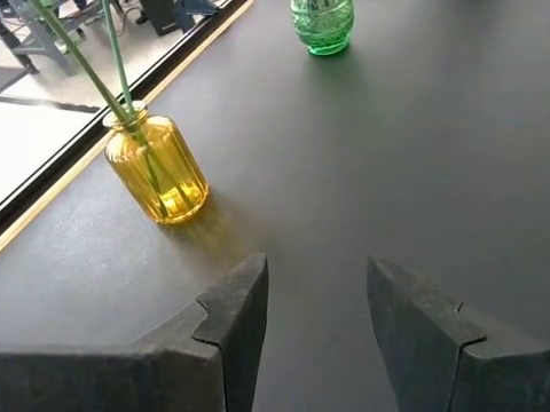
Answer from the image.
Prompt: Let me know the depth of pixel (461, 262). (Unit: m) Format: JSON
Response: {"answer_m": 0.239}

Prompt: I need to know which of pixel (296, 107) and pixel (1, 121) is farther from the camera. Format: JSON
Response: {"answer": "pixel (1, 121)"}

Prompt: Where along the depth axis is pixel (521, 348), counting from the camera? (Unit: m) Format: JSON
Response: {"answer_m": 0.056}

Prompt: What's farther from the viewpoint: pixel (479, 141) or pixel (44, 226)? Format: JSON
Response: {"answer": "pixel (44, 226)"}

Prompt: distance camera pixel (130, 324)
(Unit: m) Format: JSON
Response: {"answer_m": 0.274}

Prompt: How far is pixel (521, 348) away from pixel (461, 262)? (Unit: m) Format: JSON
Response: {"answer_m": 0.202}

